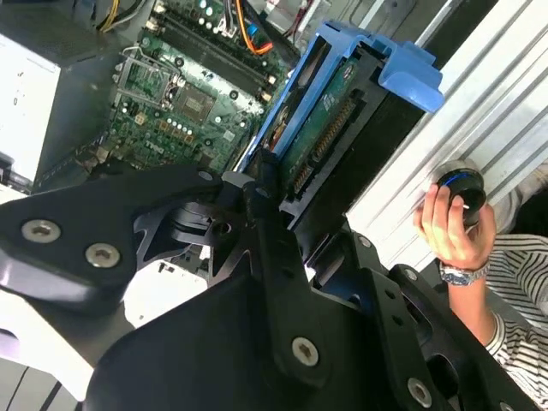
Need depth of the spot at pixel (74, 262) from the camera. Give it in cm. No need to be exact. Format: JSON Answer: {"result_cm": 6}
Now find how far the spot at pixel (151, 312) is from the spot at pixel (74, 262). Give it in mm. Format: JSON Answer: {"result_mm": 666}
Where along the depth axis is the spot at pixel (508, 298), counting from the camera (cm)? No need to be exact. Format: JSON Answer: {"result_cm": 72}
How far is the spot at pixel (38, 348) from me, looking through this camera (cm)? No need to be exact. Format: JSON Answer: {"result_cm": 6}
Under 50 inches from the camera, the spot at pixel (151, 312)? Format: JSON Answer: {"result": true}
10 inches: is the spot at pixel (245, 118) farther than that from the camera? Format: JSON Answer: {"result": true}
